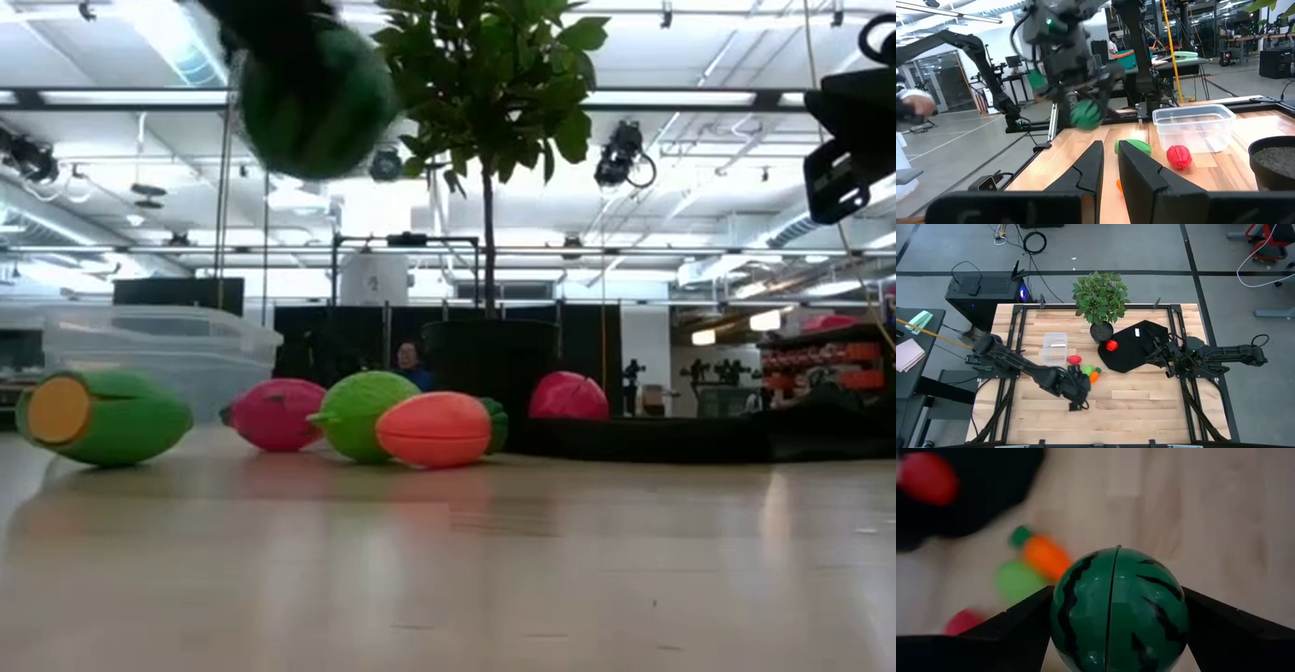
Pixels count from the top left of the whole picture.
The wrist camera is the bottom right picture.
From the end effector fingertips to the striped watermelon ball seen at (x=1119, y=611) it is 1.5 inches.
